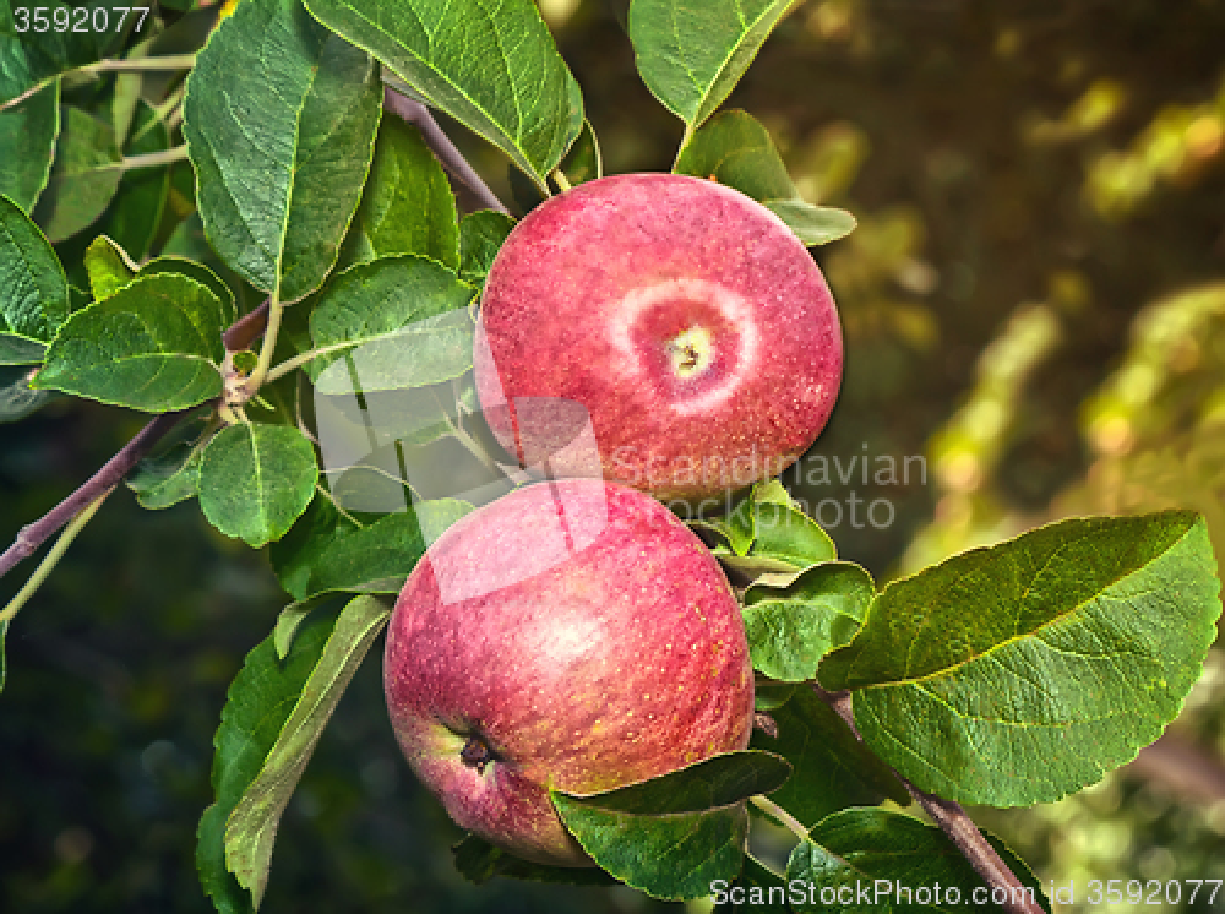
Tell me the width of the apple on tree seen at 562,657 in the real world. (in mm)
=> approximately 69 mm
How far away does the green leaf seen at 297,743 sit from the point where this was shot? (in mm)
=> approximately 302 mm
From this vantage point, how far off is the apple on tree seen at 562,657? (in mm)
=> approximately 289 mm
